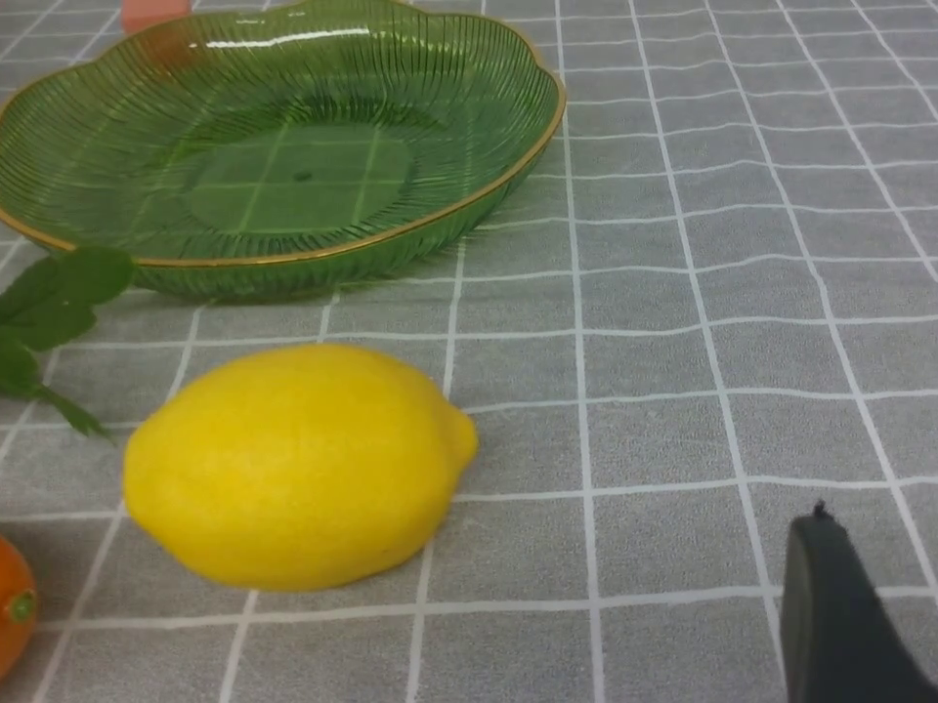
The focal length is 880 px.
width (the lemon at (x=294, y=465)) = 8.6 centimeters
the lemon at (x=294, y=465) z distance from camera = 21.6 centimeters
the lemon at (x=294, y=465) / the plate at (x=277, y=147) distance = 27.1 centimeters
